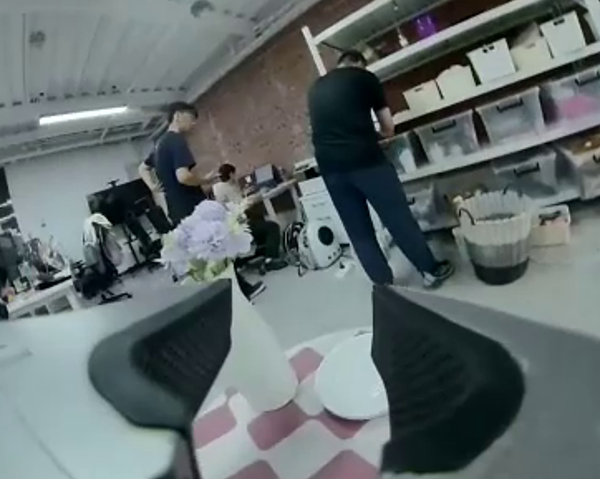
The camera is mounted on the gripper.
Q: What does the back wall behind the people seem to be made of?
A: It seems to be made of brick.
Q: What depth would a depth sensor at the camera report for the surface at (116, 247)? Round it.
A: roughly 3.0 metres
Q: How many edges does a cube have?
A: A cube has 12 edges.
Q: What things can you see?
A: I can see a vase of flowers, a plate, a checkered cloth, three people, shelves with bins, a basket, desks and black gripper fingers.
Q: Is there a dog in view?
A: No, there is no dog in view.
Q: Estimate how far the surface at (108, 166) lies from the plate @ (350, 378) in the physical scene. Round it.
A: roughly 5.7 metres
Q: Of the surface at (481, 33) and the surface at (108, 166), which sits deeper in the scene?
A: the surface at (108, 166)
Q: The plate @ (350, 378): less than 0.7 metres from camera? Reply YES or NO.
A: YES
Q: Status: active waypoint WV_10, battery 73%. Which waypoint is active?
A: WV_10
